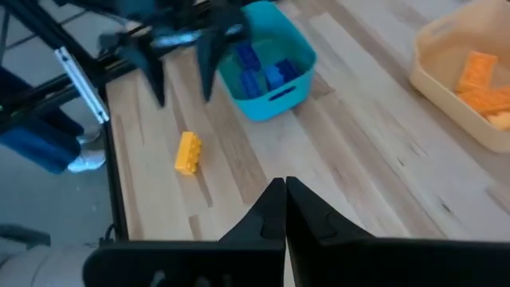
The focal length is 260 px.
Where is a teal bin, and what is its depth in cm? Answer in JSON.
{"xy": [279, 42], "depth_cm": 50.4}
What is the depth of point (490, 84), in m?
0.39
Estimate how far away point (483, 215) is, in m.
0.32
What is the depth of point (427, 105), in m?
0.40
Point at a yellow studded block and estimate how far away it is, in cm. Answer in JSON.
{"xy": [186, 162], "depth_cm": 40.9}
